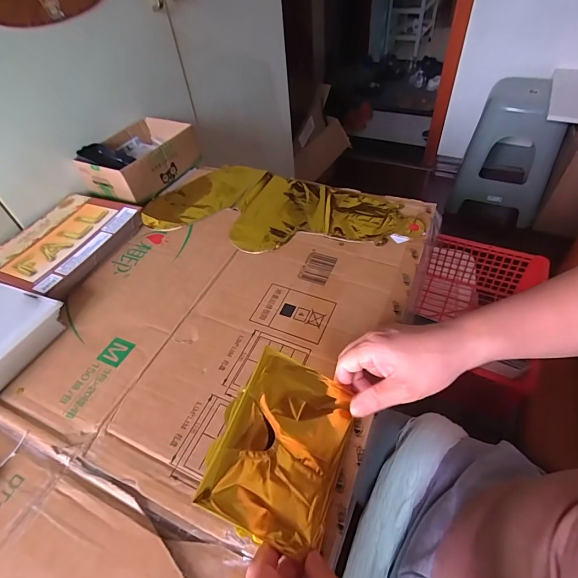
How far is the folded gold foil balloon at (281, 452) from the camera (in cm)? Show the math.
Edges: (327, 378), (253, 540)
Physical size ≈ 15.1 cm
Size in pixels = √((327 − 253)² + (540 − 378)²) = 178 px
Focal length ≈ 350 px
Depth = focal length × physical size / size in pixels = 350 × 15.1 / 178 = 29.7 cm
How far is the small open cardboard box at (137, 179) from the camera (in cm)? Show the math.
Edges: (90, 192), (194, 128)
Physical size ≈ 22.6 cm
Size in pixels = √((194 − 90)² + (192 − 128)²) = 122 px
Depth = focal length × physical size / size in pixels = 350 × 22.6 / 122 = 64.8 cm
